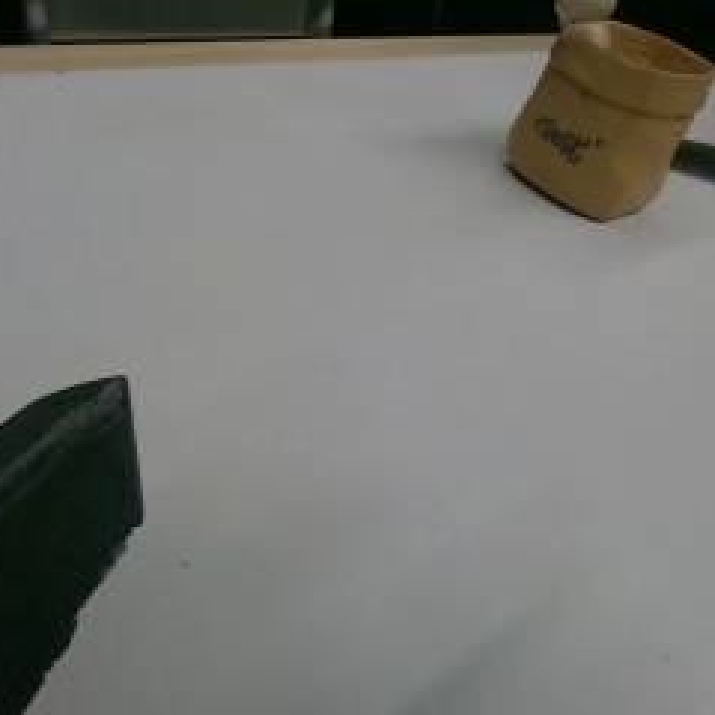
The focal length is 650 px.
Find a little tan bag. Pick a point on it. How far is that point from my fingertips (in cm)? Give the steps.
Where the fingertips would meet: at (451, 400), depth ≈ 11.4 cm
Little tan bag: at (618, 96), depth ≈ 29.6 cm
Ahead = object depth - fingertip depth = 29.6 - 11.4 = 18.2 cm
Right of the fingertips ≈ 9.2 cm
Down from the fingertips ≈ -12.7 cm
Straight-line distance = √(ahead² + right² + down²) = √(18.2² + 9.2² + (-12.7)²) = 24.0 cm
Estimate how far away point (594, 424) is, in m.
0.224
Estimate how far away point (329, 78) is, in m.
0.417
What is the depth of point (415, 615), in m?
0.160
